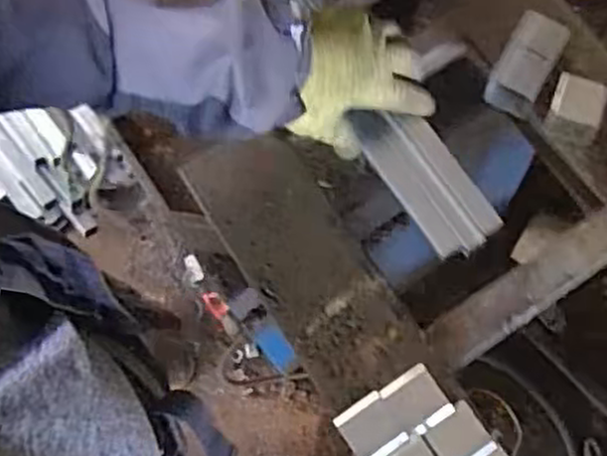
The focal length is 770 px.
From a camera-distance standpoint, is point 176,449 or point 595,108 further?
point 595,108

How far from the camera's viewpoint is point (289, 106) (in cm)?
59.1

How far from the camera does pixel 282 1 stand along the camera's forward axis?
0.563 metres

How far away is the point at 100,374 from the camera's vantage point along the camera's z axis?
0.472 metres

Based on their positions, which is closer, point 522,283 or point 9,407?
point 9,407

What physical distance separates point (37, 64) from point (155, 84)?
75 millimetres

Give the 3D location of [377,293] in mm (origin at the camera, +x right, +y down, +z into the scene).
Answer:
(64, 57, 655)

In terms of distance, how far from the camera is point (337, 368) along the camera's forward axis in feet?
2.090

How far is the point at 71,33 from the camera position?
0.511 metres

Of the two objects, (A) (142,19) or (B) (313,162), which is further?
(B) (313,162)

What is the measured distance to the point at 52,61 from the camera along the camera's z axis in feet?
1.713

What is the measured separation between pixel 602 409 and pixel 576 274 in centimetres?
91.0

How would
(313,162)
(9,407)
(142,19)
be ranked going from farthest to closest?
1. (313,162)
2. (142,19)
3. (9,407)

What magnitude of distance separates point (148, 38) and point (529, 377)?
116.8 centimetres

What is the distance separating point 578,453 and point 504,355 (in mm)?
230

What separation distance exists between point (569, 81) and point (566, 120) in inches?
1.33

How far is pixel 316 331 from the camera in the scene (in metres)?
0.644

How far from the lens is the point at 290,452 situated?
4.734 feet

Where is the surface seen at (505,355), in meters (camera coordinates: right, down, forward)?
(0.399, 0.252, 1.479)

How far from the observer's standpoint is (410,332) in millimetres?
635

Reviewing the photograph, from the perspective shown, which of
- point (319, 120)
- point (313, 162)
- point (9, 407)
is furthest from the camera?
point (313, 162)

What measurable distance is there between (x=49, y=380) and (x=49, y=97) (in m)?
0.219

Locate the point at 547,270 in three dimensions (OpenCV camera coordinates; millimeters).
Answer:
(205, 36, 627)
